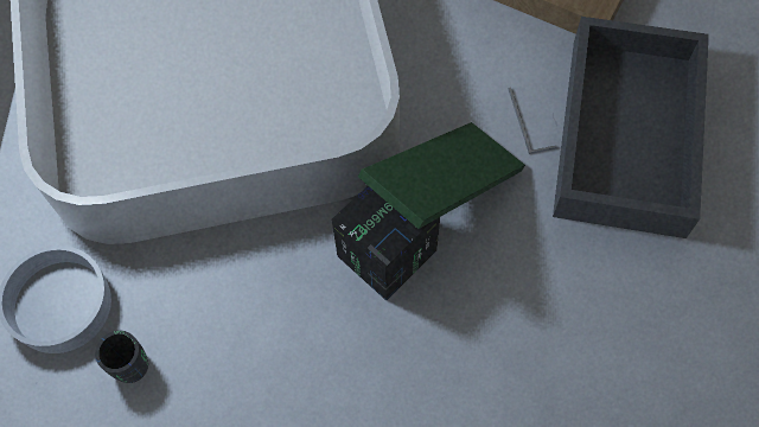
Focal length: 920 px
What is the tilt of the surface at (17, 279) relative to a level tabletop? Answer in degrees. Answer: 86°
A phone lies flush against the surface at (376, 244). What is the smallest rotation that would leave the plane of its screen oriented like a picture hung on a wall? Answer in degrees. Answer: 90°
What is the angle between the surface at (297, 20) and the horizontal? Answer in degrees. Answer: 0°
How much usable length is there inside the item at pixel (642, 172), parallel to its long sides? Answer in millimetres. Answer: 162 mm
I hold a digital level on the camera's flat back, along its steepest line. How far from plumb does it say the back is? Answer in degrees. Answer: 65°
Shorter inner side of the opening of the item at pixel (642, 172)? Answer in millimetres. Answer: 93 mm
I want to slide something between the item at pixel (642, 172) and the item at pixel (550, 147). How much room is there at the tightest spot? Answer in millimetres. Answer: 3 mm
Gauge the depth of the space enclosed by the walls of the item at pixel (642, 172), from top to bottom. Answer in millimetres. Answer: 30 mm
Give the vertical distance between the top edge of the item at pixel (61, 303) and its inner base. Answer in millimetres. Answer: 23 mm
